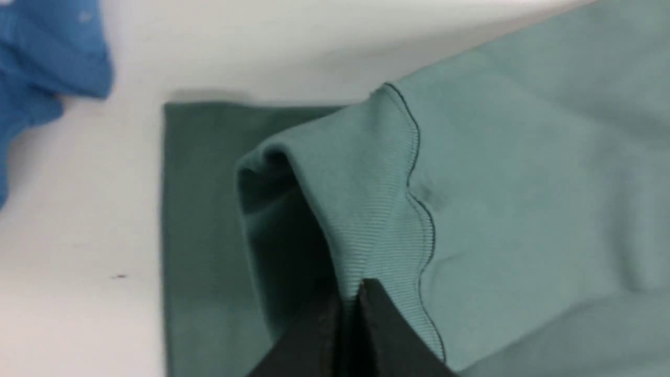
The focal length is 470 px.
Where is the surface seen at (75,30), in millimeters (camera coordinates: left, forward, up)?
(116, 210, 73)

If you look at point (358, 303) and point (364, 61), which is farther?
point (364, 61)

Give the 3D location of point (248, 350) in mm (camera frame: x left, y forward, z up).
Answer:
(43, 229, -75)

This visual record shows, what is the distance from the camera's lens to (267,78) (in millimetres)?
225

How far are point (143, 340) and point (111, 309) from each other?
0.069 feet

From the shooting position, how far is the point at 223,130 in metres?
0.227

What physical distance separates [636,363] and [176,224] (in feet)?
0.748

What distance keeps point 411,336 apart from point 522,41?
0.190 metres

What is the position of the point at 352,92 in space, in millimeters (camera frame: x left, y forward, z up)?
(-7, 229, 49)

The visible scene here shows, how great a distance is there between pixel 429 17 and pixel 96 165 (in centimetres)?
17.2

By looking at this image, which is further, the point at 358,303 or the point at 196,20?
the point at 196,20

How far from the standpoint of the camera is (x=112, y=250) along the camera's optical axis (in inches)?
8.74

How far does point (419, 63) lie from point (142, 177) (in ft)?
0.468

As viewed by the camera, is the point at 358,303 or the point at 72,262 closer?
the point at 358,303

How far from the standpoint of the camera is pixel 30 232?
0.712ft

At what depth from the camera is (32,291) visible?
0.717 ft

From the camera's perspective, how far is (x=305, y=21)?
22.4 centimetres

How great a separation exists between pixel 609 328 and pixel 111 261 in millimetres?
238

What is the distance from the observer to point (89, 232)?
0.220m

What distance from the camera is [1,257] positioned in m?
0.216

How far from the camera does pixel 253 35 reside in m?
0.222
